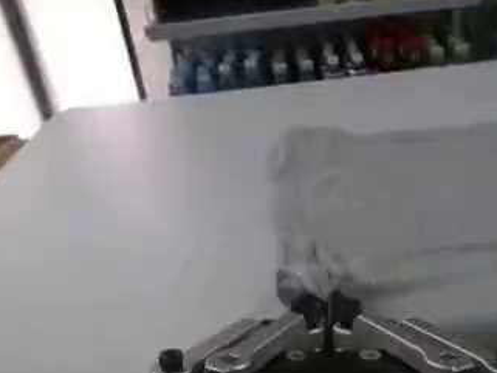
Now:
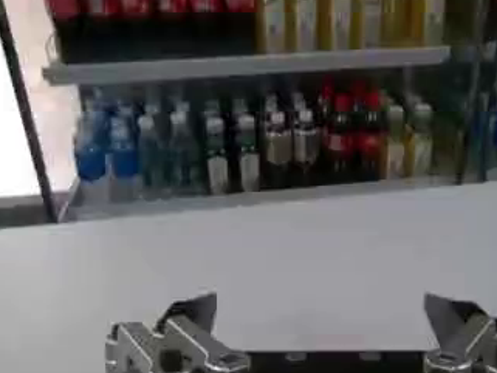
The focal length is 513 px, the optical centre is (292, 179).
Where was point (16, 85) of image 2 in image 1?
[126, 41]
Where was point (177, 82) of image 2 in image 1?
[250, 34]
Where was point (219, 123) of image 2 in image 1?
[283, 66]
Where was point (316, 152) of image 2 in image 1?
hidden
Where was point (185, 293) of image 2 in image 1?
[235, 120]
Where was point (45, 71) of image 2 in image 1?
[146, 30]
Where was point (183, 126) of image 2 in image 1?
[254, 70]
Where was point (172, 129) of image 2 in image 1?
[245, 72]
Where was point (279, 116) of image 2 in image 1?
[334, 59]
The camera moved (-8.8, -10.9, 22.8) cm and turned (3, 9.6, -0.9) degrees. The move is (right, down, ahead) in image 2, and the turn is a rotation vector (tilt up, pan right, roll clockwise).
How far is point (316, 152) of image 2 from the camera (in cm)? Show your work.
Same point in image 1: hidden, so can't triangulate
Depth by eye ≈ 123.6 cm
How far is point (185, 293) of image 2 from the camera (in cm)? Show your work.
Same point in image 1: (235, 120)
Lens distortion: small
With the camera's turn undone = (235, 120) rotated by (-3, -9.6, 0.9) degrees = (147, 144)
Shift in y = 144 - 293 = -149 px
Pixels from centre = 144 - 179 = -35 px
Depth = (focal length * move down - pixels from centre * move ahead) / shift = (513 * (-10.9) - (-35) * 22.8) / (-149) = (-5591.7 - (-798)) / (-149) = -4793.7 / (-149) = 32.2 cm
